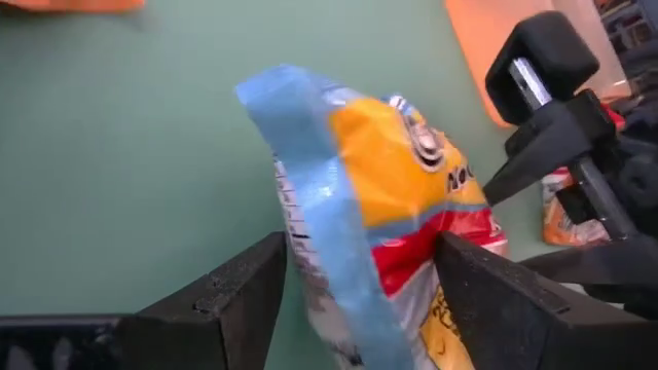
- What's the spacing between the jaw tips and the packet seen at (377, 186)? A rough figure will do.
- About 0.03 m.
